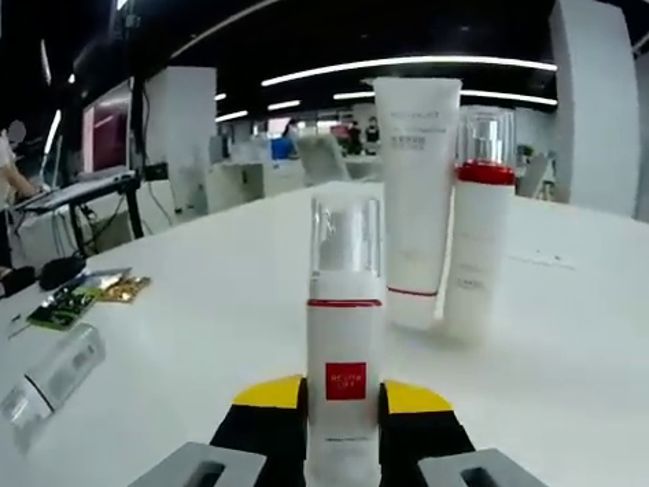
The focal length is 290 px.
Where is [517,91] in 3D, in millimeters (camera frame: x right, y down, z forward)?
(3240, -2631, 3622)

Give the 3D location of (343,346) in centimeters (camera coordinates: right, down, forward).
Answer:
(0.6, 3.3, 8.8)

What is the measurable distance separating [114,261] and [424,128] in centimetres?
48.4

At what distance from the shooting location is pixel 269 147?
297.3 centimetres

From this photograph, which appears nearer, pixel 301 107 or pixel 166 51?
pixel 166 51

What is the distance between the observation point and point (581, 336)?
0.166 metres

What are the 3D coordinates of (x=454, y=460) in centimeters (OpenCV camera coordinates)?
(3.1, 5.3, 5.0)

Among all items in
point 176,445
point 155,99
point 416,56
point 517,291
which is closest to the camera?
point 176,445

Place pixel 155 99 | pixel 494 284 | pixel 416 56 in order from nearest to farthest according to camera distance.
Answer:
pixel 494 284, pixel 155 99, pixel 416 56

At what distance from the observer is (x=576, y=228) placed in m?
0.450

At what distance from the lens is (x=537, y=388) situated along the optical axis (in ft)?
0.437

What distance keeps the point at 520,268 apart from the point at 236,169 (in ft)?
11.629

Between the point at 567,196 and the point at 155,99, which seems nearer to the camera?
the point at 567,196

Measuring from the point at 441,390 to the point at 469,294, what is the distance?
6.6 cm

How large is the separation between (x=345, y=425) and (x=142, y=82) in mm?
5343

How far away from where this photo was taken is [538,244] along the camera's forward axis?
374 millimetres

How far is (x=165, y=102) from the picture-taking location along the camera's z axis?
11.141 feet

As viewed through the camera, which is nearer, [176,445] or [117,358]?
[176,445]

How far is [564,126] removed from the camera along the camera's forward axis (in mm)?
1788

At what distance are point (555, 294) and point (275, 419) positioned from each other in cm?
30.9

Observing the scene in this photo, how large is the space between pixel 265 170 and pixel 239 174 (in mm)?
733

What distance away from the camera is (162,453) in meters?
0.110

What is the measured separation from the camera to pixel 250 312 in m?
0.255
